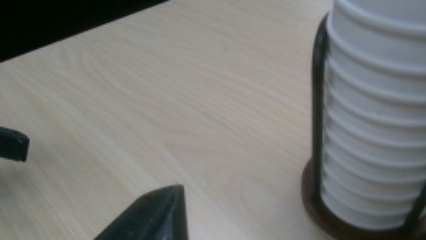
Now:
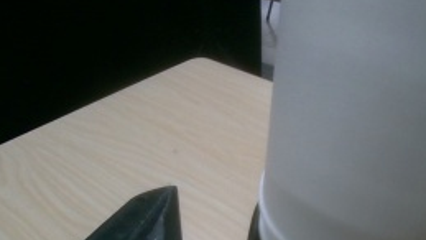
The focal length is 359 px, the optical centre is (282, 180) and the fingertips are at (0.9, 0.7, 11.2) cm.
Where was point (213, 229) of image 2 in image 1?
[263, 110]
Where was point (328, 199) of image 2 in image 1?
out of view
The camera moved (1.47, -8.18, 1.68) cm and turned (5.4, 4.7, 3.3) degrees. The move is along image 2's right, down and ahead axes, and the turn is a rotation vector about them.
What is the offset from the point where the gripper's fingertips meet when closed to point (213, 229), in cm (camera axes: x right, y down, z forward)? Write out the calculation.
Same point in image 1: (263, 110)
Lens distortion: small
Corrected for the turn = (263, 110) rotated by (-5.4, -4.7, -3.3) degrees = (231, 146)
Shift in y = 146 - 229 = -83 px
Pixels from centre = 146 - 180 = -34 px
Depth = (focal length · move down - pixels from centre · move ahead) / shift = (359 · (-8.18) - (-34) · 1.68) / (-83) = (-2936.62 - (-57.12)) / (-83) = -2879.5 / (-83) = 34.7 cm
Right of the camera = (x - centre x) · depth / focal length = (213 - 282) · 34.7 / 359 = -6.7 cm
Down from the camera = (y - centre y) · depth / focal length = (229 - 180) · 34.7 / 359 = 4.7 cm
Offset = (right, down, depth) - fingertips = (-6.7, 4.7, 34.7) - (0.9, 0.7, 11.2) = (-7.6, 4.0, 23.5) cm
Between the fingers? no
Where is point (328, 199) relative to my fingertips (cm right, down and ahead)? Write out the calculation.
Same point in image 1: out of view, so can't triangulate
Depth ≈ 12.8 cm
Right of the camera = (x - centre x) · depth / focal length = (328 - 282) · 12.8 / 359 = 1.6 cm
Down from the camera = (y - centre y) · depth / focal length = (199 - 180) · 12.8 / 359 = 0.7 cm
Offset = (right, down, depth) - fingertips = (1.6, 0.7, 12.8) - (0.9, 0.7, 11.2) = (0.7, 0.0, 1.6) cm
Between the fingers? maybe
